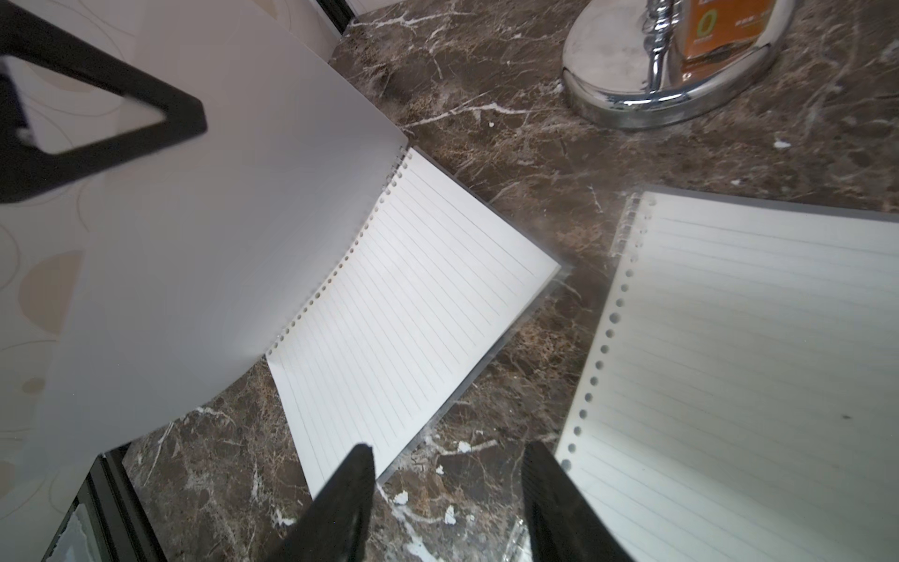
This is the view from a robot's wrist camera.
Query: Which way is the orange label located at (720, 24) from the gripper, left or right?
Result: right
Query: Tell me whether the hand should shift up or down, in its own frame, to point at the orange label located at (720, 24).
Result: Up.
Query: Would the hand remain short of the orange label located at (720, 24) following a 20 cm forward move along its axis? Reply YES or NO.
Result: NO.
